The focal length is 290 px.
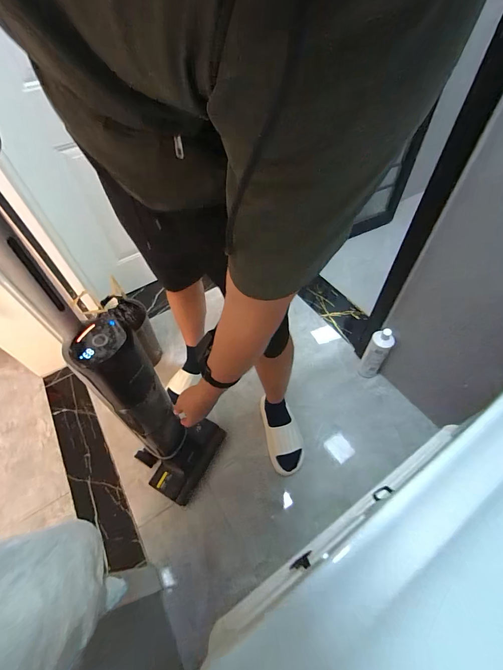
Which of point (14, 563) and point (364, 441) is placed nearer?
point (14, 563)

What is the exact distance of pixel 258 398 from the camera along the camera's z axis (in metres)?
1.129

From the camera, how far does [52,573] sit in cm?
36.1

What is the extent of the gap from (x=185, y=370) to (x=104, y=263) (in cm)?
72.1

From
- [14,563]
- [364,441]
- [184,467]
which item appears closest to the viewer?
[14,563]

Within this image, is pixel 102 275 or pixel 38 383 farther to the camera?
pixel 102 275

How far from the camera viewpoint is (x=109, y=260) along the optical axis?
56.31 inches

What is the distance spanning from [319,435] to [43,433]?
1.073 m

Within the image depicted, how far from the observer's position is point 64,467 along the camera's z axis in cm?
106.6

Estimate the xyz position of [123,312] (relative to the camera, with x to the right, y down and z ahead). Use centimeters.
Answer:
(-46.3, -8.3, 106.4)

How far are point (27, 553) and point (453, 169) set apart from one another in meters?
0.976

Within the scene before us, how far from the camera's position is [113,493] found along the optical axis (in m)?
1.008

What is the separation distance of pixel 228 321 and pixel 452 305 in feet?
2.976

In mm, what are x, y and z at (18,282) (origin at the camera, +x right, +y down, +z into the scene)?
(-803, -181, 1013)

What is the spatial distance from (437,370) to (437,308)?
220mm

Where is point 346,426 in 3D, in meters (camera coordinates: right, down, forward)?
(0.370, 0.356, 1.143)

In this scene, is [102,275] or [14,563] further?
[102,275]

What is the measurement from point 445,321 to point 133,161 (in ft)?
3.449

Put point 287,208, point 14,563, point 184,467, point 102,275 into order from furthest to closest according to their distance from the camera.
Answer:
point 102,275
point 184,467
point 14,563
point 287,208

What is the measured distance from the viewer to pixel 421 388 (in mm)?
1114

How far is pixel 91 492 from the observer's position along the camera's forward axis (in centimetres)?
100.9

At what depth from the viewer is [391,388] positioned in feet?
3.837

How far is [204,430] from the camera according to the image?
1.065 meters
